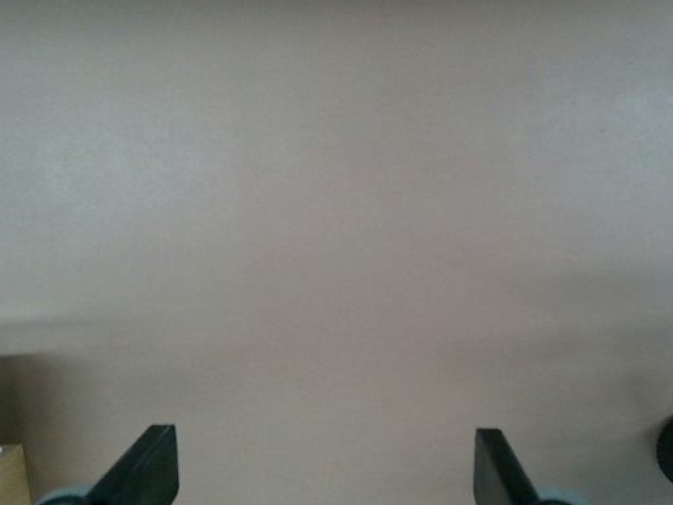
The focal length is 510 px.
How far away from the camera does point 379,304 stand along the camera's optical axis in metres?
0.54

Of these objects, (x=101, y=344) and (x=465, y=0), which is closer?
(x=465, y=0)

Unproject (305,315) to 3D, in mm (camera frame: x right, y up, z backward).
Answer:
(-32, -68, -544)

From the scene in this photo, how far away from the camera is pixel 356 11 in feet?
1.66

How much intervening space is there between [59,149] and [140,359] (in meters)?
0.24

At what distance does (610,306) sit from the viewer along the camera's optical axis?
52.2 cm

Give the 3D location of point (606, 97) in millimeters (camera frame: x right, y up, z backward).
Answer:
(274, 158, -497)

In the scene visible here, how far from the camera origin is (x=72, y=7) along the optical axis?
1.717ft

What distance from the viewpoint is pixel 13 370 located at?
0.57 m

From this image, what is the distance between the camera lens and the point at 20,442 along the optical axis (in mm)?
583

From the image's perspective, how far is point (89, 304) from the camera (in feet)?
1.83

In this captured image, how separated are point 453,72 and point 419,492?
1.491ft

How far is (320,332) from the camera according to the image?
545 millimetres

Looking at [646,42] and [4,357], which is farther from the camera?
[4,357]

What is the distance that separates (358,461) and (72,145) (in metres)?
0.46

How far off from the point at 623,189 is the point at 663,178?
0.04 metres

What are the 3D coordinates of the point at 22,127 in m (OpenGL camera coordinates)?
(-0.325, 0.130, -0.541)

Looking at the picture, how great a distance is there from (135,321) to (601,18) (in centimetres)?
57.5

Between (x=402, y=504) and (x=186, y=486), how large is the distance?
0.24m

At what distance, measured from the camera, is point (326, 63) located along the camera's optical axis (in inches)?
20.17

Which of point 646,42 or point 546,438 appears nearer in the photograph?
point 646,42
